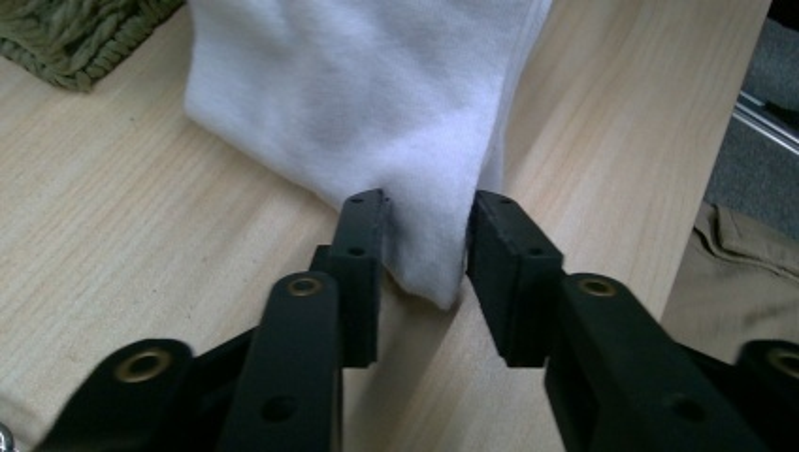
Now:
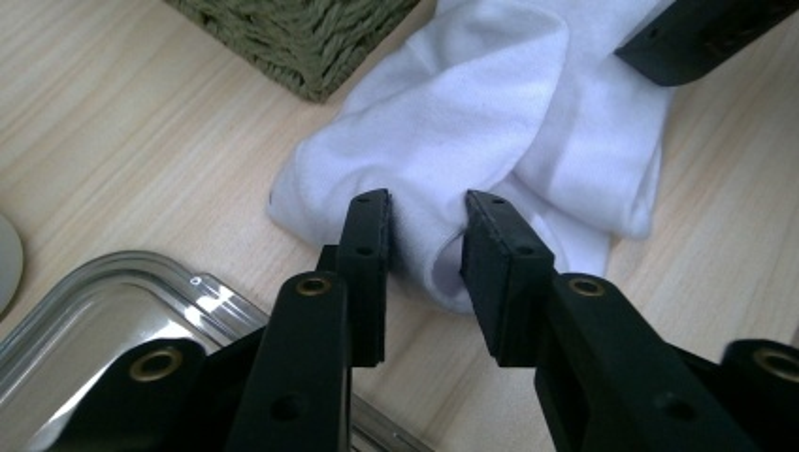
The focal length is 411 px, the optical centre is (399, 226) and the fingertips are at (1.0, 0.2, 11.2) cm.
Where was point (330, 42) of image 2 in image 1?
[63, 4]
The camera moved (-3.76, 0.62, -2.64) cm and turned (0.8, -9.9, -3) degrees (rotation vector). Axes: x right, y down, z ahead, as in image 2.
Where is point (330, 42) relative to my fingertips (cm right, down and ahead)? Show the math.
In image 1: (63, 4)
Lens distortion: small
Without the rotation = (63, 4) rotated by (-0.8, 9.9, 3) degrees = (179, 22)
Disparity in x = 179 - 330 = -151 px
Pixels from centre = 179 - 399 = -220 px
Depth = (focal length * move right - pixels from centre * move ahead) / disparity = (411 * (-3.76) - (-220) * (-2.64)) / (-151) = (-1545.36 - 580.8) / (-151) = -2126.16 / (-151) = 14.1 cm
Right of the camera = (x - centre x) * depth / focal length = (330 - 399) * 14.1 / 411 = -2.4 cm
Down from the camera = (y - centre y) * depth / focal length = (42 - 226) * 14.1 / 411 = -6.3 cm
From the fingertips = (right, down, depth) - fingertips = (-2.4, -6.3, 14.1) - (1.0, 0.2, 11.2) = (-3.4, -6.5, 2.9) cm
Between the fingers? no
